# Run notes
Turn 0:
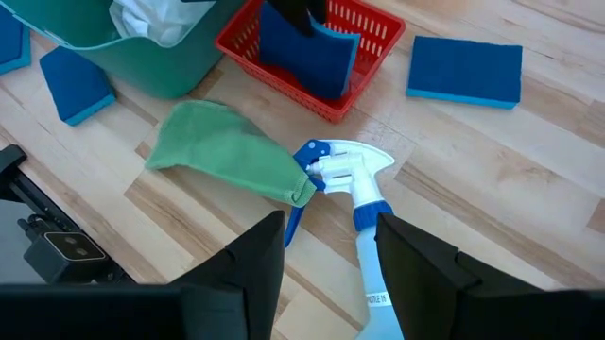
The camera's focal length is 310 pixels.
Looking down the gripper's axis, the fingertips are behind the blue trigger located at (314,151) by 168mm.
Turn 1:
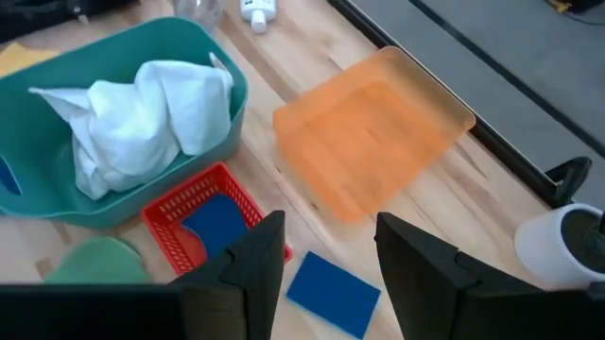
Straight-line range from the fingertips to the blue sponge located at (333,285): 306mm.
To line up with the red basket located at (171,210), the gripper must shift left.
